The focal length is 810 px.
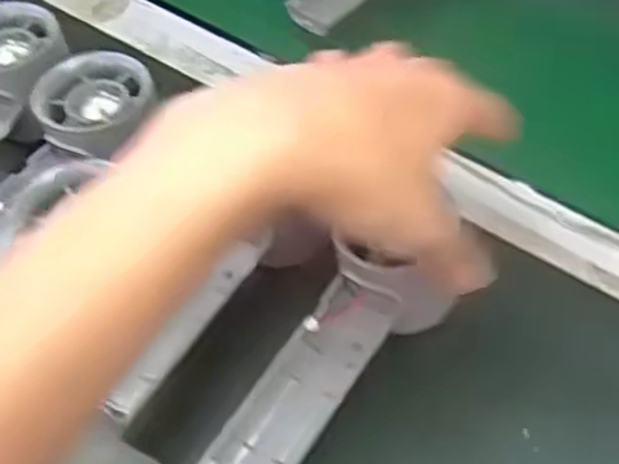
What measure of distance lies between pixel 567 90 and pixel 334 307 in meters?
0.27

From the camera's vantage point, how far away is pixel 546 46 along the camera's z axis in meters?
0.54

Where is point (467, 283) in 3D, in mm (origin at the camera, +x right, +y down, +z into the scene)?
(68, 22, 338)

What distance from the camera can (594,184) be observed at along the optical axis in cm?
53.6

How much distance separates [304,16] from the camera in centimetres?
51.3

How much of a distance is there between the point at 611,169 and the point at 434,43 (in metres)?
0.15

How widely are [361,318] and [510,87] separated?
259 millimetres

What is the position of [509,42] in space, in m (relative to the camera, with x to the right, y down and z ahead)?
(0.139, -0.132, 0.547)

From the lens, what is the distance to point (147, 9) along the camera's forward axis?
0.57m

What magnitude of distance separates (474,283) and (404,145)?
0.09 metres

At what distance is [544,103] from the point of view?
0.55 meters

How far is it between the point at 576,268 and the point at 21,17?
0.33m

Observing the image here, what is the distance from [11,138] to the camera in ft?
1.56

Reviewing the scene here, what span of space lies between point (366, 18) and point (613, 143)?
7.42 inches

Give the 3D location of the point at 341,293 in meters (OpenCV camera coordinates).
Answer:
(0.016, 0.028, 0.371)

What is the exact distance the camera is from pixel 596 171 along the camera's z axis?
53.6 cm

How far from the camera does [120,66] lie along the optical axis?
1.481 ft

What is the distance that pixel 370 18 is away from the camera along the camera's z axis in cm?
55.1
